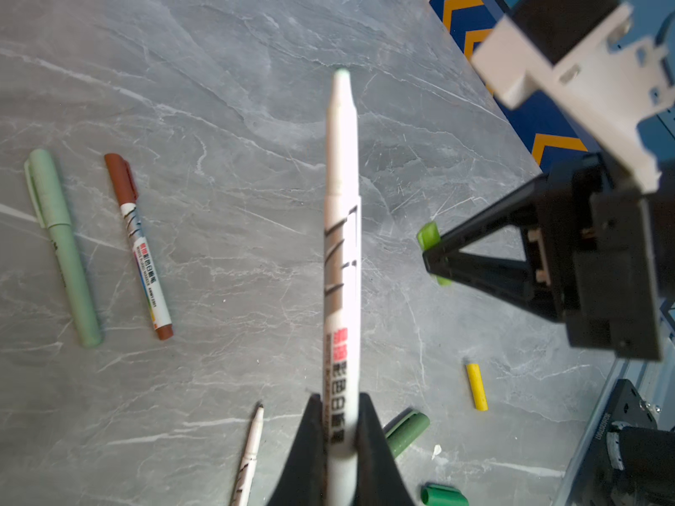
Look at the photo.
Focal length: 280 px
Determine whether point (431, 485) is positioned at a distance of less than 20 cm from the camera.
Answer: no
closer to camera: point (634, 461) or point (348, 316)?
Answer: point (348, 316)
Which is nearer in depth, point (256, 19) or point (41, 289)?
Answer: point (41, 289)
